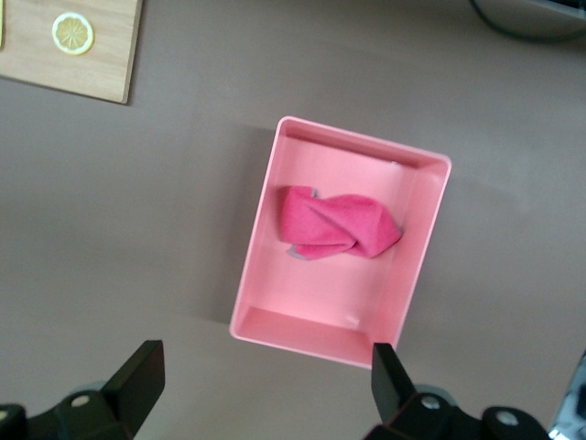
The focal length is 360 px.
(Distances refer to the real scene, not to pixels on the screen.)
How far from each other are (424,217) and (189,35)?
0.45 meters

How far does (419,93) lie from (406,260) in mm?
265

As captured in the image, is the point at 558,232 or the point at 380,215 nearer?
the point at 380,215

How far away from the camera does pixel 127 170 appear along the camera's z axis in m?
0.57

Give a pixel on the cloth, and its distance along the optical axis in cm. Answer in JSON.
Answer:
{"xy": [339, 225], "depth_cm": 53.1}

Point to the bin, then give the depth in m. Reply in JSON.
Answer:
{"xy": [316, 333], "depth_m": 0.572}

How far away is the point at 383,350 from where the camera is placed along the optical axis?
139mm

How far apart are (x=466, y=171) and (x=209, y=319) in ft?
1.64

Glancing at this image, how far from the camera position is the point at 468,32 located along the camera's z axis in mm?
543

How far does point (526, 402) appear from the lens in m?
0.64

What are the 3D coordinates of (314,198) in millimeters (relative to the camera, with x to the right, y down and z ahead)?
(29, -35, 540)

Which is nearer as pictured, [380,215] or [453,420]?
[453,420]

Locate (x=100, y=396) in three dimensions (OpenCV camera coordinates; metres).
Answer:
(-0.061, 0.055, 0.110)

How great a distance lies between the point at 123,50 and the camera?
533 mm

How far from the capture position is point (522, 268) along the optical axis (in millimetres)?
604

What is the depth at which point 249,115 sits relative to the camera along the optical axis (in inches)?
22.06

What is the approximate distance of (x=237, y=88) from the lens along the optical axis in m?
0.55

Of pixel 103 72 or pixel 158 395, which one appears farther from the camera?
pixel 103 72

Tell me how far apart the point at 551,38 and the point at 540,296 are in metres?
0.42
